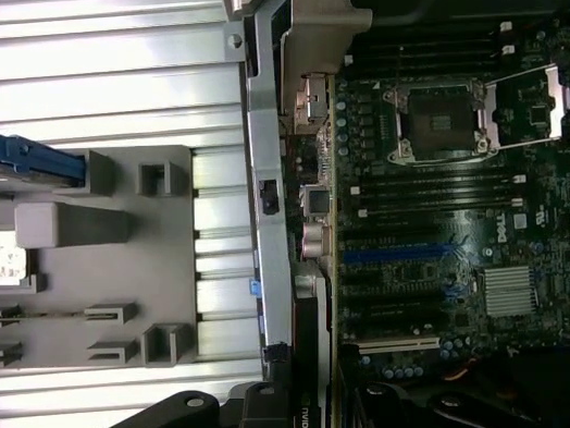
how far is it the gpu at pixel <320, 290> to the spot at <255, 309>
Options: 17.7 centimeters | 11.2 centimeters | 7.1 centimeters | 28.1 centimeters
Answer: 28.1 centimeters
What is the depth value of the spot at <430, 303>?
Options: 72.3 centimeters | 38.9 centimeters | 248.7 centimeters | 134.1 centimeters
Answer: 38.9 centimeters
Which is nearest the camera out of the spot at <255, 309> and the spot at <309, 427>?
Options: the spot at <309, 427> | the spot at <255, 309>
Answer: the spot at <309, 427>
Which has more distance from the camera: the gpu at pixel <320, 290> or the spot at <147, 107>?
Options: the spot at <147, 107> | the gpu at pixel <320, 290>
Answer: the spot at <147, 107>
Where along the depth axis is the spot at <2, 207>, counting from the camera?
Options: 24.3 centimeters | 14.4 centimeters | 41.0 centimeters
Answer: 41.0 centimeters
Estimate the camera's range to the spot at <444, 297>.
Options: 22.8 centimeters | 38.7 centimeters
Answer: 38.7 centimeters
